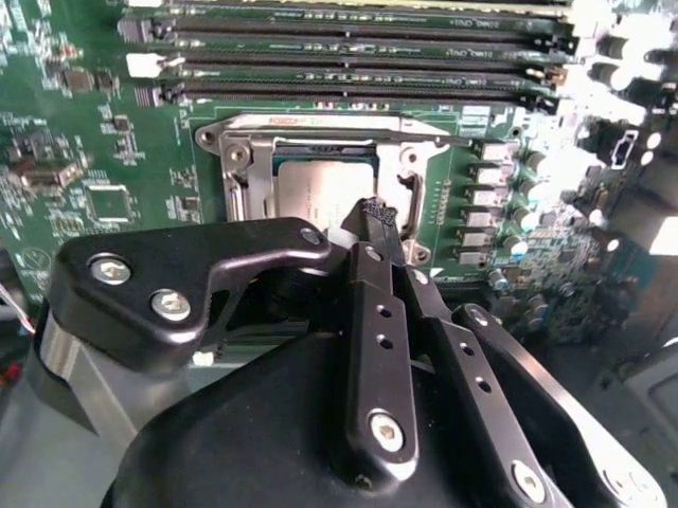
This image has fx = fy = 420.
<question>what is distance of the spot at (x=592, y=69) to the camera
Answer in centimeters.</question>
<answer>16.0 centimeters</answer>
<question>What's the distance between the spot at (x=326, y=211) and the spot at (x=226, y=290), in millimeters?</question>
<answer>88 millimeters</answer>
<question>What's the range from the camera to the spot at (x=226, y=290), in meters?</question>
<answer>0.095 meters</answer>
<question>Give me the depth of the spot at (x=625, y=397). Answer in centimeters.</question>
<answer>19.0 centimeters</answer>
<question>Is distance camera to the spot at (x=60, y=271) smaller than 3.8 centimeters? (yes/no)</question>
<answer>no</answer>
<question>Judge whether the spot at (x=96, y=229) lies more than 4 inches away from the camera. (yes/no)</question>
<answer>yes</answer>
